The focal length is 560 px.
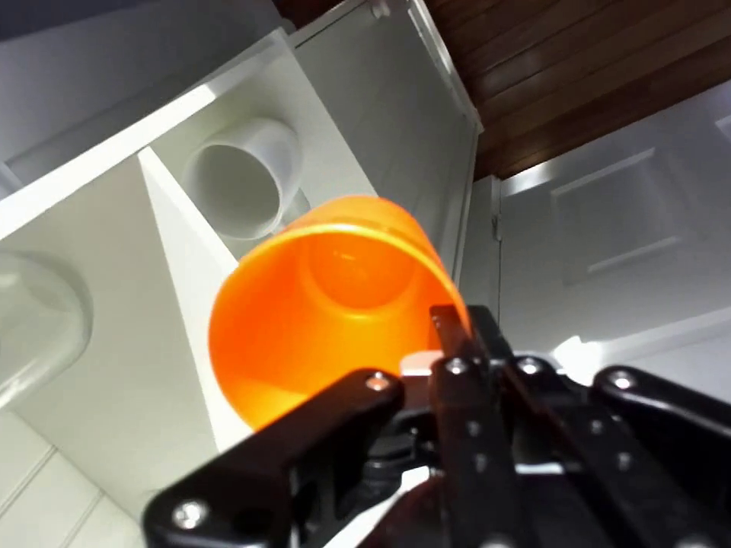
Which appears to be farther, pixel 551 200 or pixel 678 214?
pixel 551 200

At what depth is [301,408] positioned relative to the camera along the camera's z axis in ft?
0.366

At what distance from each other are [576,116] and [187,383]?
1.187m

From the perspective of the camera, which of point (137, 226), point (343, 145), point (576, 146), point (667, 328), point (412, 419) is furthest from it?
point (576, 146)

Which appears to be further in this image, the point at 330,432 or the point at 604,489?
the point at 330,432

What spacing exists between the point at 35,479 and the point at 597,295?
0.765 m

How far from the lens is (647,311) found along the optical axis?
0.782 metres

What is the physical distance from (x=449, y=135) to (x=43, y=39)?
66.1 centimetres

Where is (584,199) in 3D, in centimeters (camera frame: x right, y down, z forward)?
(44.2, -15.2, 113.4)

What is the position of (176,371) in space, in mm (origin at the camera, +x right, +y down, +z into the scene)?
(-140, 72, 411)

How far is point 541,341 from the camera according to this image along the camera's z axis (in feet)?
2.794

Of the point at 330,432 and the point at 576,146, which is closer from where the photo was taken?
the point at 330,432

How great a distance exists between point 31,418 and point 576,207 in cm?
99.5

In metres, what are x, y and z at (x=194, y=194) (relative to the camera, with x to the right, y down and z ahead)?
(-0.151, -0.070, 0.493)

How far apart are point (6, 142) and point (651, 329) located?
0.818m

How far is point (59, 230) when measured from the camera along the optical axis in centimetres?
34.8

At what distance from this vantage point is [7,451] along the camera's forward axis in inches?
18.38

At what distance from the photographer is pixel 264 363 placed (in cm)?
19.8

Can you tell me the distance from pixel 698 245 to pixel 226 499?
2.988 feet

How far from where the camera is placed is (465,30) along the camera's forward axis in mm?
1269

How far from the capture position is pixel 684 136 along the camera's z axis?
3.638 feet

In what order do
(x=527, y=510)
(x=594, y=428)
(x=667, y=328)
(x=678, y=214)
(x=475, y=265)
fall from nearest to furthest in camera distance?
(x=527, y=510) < (x=594, y=428) < (x=667, y=328) < (x=678, y=214) < (x=475, y=265)

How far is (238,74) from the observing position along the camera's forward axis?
0.439m
